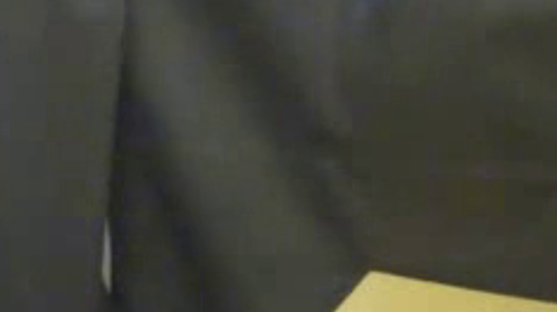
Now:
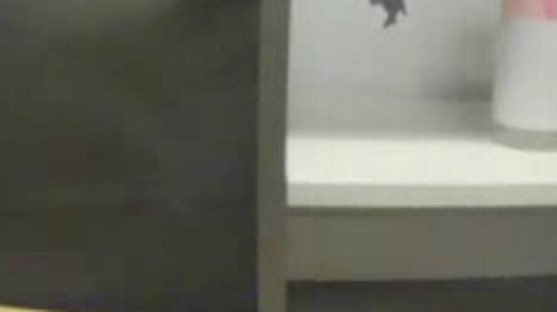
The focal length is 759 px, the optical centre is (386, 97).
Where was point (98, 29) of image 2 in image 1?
[542, 12]
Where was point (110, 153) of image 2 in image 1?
[544, 134]
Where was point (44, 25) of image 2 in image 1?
[491, 3]
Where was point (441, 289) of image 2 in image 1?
out of view
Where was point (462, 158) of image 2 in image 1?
out of view
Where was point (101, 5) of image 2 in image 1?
out of view
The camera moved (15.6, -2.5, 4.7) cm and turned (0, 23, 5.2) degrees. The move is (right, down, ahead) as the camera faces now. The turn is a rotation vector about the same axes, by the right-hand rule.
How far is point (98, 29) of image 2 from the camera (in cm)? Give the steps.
In image 1: (542, 12)
Lens distortion: too large to triangulate
Depth ≈ 84.2 cm
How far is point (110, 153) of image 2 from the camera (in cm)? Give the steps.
In image 1: (544, 134)
Lens distortion: too large to triangulate
Depth ≈ 86.9 cm
